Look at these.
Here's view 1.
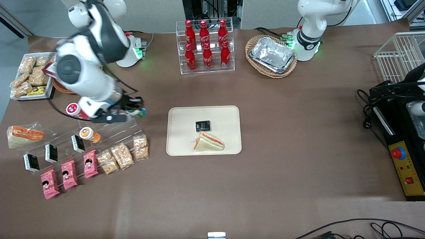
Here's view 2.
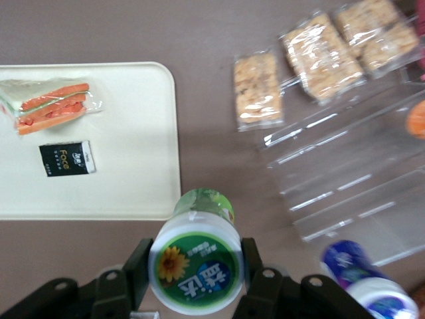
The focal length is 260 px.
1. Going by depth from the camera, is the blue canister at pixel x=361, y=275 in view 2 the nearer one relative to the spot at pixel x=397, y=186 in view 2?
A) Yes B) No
A) Yes
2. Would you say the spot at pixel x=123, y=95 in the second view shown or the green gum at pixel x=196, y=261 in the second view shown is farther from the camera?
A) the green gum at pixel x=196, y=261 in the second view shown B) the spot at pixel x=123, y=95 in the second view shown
B) the spot at pixel x=123, y=95 in the second view shown
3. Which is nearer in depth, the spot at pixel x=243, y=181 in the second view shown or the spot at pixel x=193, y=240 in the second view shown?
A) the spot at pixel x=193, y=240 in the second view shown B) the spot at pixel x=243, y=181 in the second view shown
A) the spot at pixel x=193, y=240 in the second view shown
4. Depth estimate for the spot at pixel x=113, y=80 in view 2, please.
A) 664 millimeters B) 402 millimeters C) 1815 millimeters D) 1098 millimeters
B) 402 millimeters
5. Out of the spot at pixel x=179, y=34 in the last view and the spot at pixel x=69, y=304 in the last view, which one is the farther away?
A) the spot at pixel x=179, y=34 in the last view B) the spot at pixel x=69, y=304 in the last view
A) the spot at pixel x=179, y=34 in the last view
